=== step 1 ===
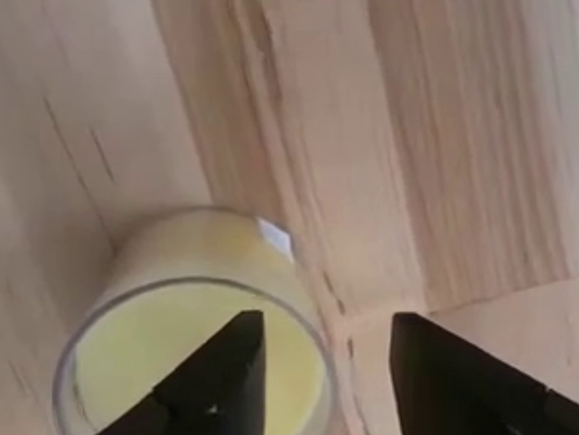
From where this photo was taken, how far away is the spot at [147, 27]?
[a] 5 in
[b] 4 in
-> [a]
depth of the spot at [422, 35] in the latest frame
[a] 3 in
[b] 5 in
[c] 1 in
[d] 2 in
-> [b]
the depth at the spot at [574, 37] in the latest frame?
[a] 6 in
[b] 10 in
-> [a]
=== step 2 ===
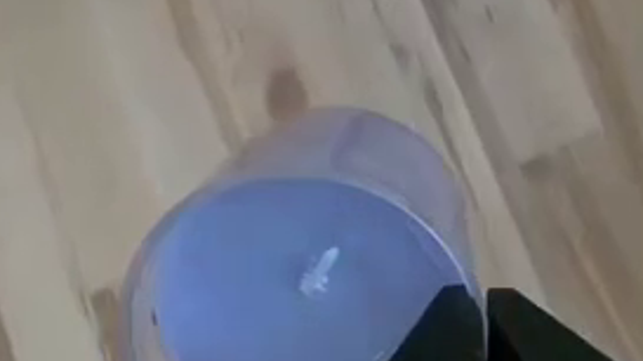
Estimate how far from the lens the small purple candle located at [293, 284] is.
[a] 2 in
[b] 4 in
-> [b]
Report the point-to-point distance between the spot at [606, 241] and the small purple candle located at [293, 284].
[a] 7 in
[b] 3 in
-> [a]
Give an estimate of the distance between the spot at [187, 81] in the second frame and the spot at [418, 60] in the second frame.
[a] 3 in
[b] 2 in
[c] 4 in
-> [c]
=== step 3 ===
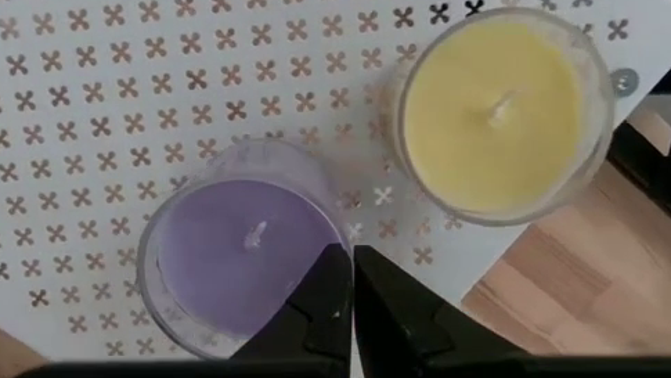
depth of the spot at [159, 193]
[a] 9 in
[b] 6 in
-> [b]
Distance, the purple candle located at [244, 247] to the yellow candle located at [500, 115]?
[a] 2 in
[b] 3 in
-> [b]
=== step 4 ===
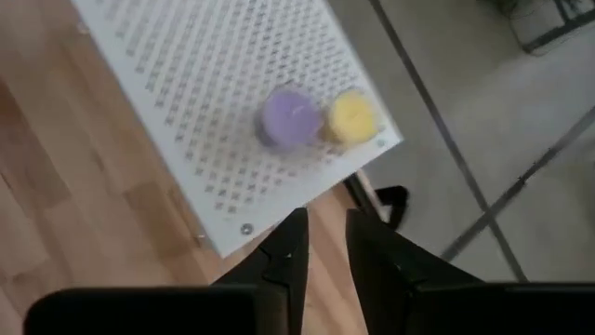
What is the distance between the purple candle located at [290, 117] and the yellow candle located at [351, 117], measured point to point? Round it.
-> 2 in
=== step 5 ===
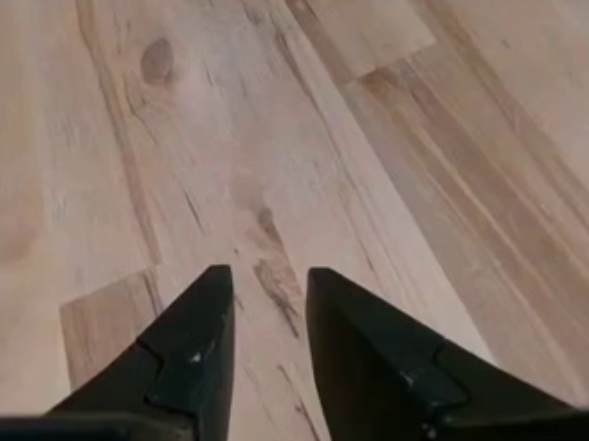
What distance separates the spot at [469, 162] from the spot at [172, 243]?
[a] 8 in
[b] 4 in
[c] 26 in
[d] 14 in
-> [b]
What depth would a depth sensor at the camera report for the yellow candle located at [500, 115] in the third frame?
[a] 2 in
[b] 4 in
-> [b]
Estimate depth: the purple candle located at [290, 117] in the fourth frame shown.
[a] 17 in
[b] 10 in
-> [b]
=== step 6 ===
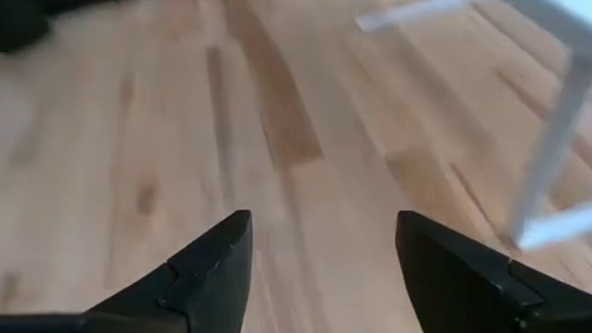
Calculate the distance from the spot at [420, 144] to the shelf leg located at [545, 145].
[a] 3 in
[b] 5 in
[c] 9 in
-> [b]
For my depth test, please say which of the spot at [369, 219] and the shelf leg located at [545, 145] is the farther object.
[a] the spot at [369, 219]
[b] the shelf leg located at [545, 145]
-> [a]
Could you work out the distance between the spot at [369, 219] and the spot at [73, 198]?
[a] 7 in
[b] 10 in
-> [b]
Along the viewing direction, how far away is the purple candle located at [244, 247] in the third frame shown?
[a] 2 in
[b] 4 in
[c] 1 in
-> [b]
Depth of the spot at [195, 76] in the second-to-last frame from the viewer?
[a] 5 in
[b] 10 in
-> [b]
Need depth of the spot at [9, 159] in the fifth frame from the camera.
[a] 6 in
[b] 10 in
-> [b]
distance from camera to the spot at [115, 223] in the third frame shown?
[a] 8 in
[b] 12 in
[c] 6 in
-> [c]
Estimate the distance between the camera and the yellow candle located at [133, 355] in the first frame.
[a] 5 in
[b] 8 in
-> [a]
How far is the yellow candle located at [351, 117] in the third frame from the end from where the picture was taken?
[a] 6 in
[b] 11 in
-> [b]
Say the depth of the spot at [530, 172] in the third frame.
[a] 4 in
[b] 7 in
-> [a]
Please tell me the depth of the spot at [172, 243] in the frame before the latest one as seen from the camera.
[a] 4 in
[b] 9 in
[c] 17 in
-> [b]
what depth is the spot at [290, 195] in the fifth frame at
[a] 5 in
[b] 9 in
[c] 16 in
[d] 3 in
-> [b]
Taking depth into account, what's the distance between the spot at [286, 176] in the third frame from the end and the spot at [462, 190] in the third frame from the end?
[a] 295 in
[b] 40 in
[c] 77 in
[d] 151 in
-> [c]
